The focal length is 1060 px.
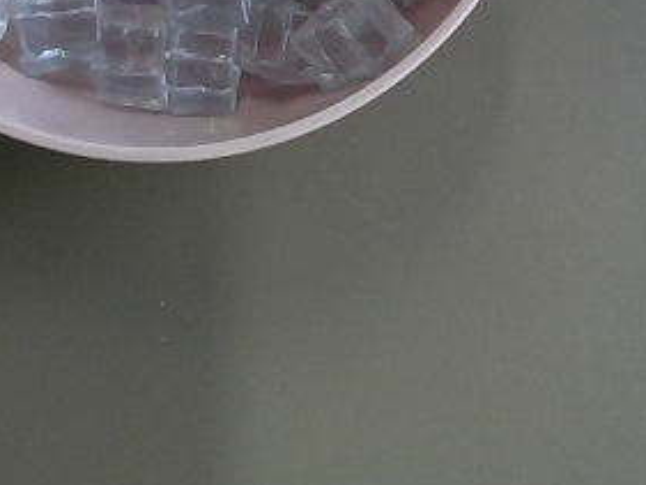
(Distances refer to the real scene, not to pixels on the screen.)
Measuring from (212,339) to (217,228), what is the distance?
3.7 centimetres

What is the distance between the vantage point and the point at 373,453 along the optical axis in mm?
360

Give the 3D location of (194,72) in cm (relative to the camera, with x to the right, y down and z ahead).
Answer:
(-3.7, -4.9, 30.7)

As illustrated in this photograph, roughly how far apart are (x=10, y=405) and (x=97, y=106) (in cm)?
11.6

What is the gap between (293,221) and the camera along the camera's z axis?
1.174 feet

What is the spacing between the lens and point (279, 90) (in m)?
0.307

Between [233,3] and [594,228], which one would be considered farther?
[594,228]

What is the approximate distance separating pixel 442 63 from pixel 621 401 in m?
0.129

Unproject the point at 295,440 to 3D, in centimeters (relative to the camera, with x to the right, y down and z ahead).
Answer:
(-0.9, 6.6, 36.1)

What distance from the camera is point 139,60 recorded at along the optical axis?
0.308 meters

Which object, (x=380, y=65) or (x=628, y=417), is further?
(x=628, y=417)

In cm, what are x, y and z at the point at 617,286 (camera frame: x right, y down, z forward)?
(9.9, 1.5, 35.3)

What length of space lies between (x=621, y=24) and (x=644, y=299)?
0.307ft

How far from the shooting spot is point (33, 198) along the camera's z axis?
36.2cm

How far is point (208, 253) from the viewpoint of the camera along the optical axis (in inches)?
14.17

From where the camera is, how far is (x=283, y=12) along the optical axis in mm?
296

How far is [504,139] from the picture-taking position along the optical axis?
0.353 m

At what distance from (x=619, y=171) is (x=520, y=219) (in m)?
0.037

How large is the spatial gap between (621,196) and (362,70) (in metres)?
0.117

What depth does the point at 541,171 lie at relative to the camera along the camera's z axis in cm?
35.3

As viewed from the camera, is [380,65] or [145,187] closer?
[380,65]
